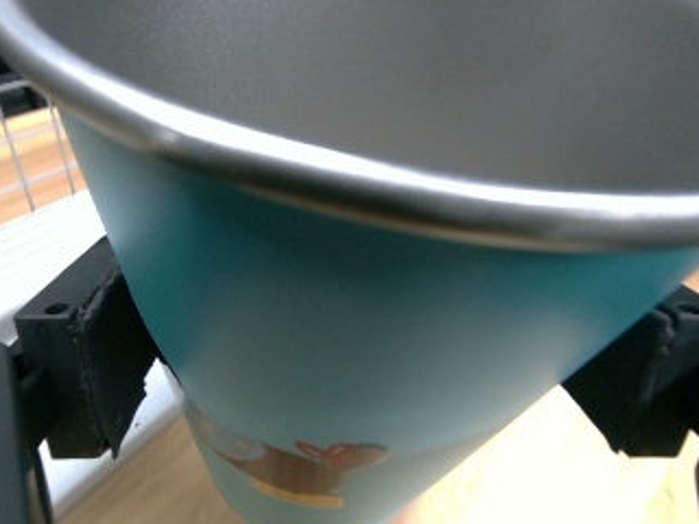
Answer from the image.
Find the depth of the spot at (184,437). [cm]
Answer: 18.8 centimetres
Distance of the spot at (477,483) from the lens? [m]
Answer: 0.195 metres
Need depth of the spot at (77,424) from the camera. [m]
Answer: 0.071 metres
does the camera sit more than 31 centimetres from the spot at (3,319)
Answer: no
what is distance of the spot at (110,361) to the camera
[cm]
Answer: 7.4 centimetres
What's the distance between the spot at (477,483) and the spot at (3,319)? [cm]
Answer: 21.4 centimetres
